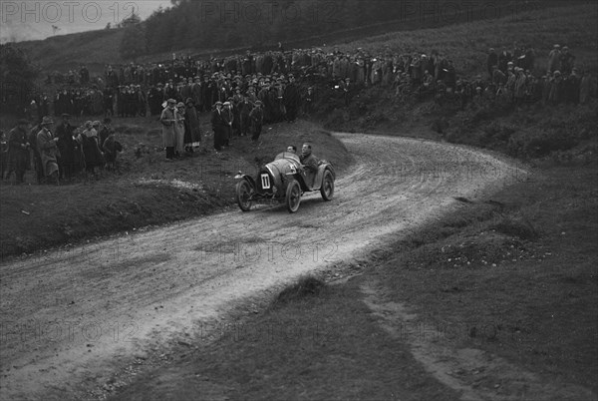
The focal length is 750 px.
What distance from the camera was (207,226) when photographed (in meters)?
17.7

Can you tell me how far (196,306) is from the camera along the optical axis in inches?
481

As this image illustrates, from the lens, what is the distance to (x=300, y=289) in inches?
506

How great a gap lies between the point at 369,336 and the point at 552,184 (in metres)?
13.8

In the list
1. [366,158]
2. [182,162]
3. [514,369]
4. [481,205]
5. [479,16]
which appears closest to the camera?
[514,369]

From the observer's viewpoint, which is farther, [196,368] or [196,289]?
[196,289]

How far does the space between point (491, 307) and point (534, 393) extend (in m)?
3.08

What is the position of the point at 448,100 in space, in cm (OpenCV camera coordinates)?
(743, -496, 3697)

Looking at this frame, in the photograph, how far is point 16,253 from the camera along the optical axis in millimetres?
15375

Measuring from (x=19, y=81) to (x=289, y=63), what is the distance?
52.5ft

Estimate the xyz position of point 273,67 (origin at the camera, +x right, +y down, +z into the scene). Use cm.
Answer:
(-147, -769, 4316)

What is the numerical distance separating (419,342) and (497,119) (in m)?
24.8

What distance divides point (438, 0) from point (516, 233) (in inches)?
1896

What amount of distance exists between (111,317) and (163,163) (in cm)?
1313

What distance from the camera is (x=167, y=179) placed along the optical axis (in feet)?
69.8

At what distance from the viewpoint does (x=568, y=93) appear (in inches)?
1252

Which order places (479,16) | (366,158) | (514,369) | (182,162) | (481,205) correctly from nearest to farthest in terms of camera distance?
(514,369) → (481,205) → (182,162) → (366,158) → (479,16)

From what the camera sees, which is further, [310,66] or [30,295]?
[310,66]

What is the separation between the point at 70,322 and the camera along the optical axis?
11.3 metres

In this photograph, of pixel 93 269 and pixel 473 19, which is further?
pixel 473 19

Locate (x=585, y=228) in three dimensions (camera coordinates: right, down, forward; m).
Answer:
(6.30, 0.62, 16.41)

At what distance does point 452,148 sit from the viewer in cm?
3116

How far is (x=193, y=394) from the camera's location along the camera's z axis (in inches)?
360
